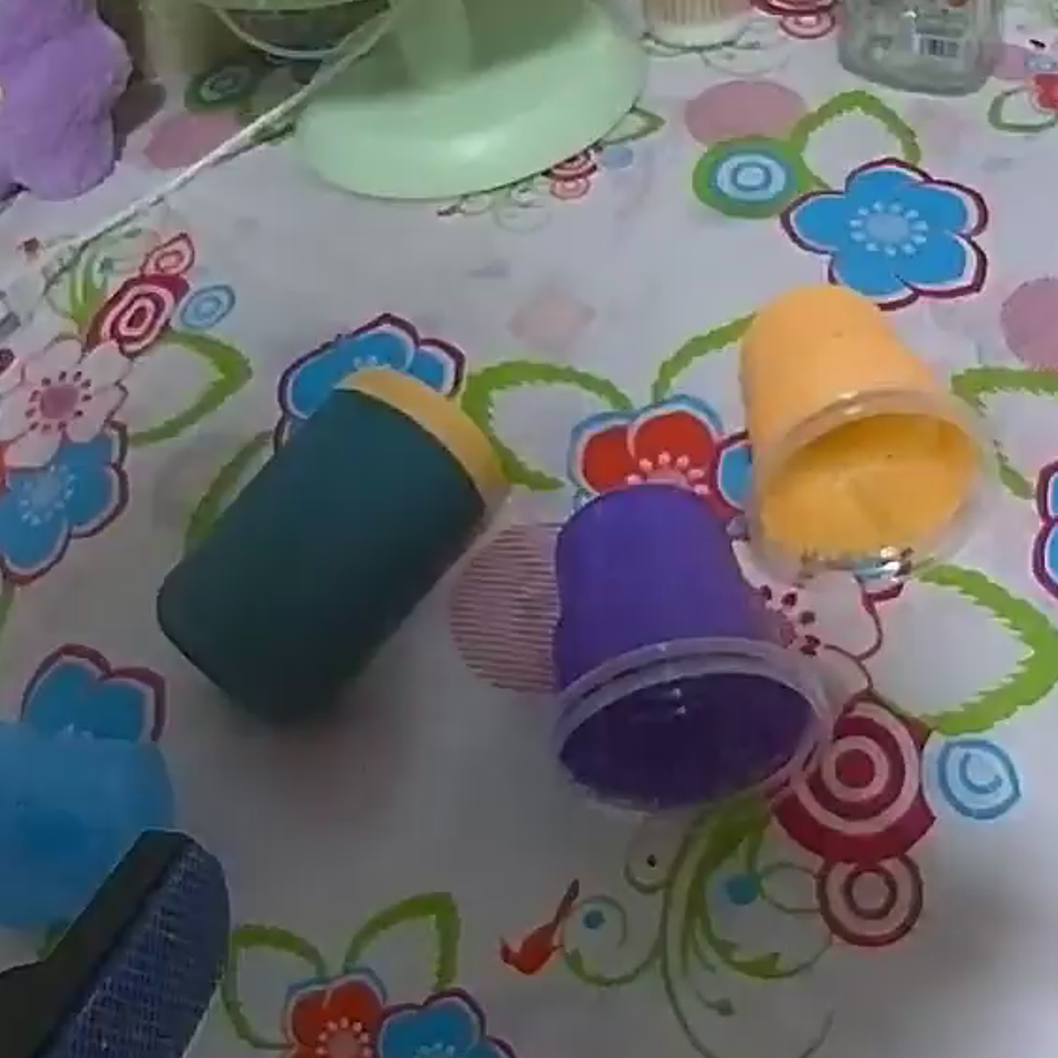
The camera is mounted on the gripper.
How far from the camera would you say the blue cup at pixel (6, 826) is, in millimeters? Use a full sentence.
Seen from the camera, the blue cup at pixel (6, 826) lies at a depth of 282 mm.
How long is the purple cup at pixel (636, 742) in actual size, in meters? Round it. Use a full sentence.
The maximum extent of the purple cup at pixel (636, 742) is roughly 0.09 m.
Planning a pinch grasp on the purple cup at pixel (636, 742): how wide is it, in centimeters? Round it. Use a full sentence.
Side to side, the width of the purple cup at pixel (636, 742) is about 6 cm.
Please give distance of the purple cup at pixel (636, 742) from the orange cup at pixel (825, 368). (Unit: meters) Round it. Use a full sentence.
The vector from the purple cup at pixel (636, 742) to the orange cup at pixel (825, 368) has a length of 0.12 m.
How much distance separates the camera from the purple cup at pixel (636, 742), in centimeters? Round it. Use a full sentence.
The purple cup at pixel (636, 742) is at a depth of 32 cm.
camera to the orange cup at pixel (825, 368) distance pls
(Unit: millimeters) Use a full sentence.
From the lens, the orange cup at pixel (825, 368) is about 337 mm away.
